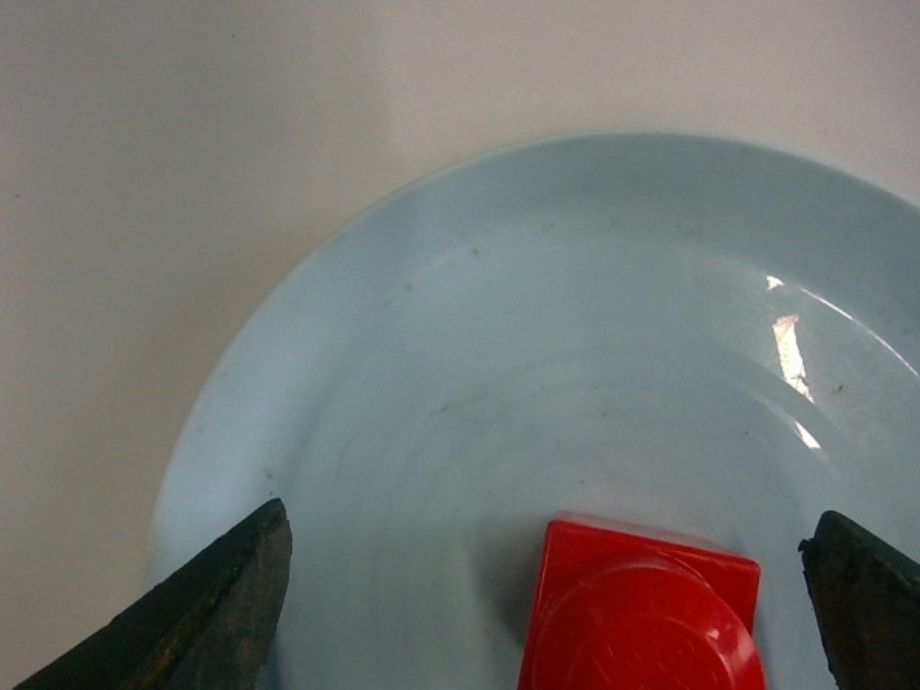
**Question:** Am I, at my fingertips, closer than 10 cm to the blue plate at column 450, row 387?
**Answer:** yes

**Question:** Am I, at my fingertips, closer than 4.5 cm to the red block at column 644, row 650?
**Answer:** yes

